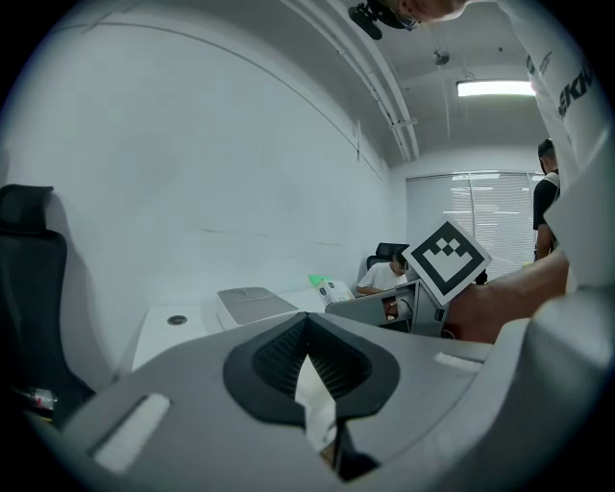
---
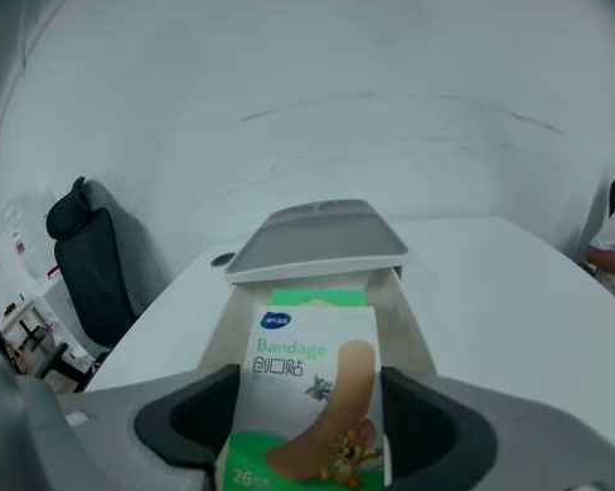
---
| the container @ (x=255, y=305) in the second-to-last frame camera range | 419 mm |
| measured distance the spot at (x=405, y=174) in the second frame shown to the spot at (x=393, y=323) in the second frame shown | 423 mm |
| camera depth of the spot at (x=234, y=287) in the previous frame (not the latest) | 613 mm |
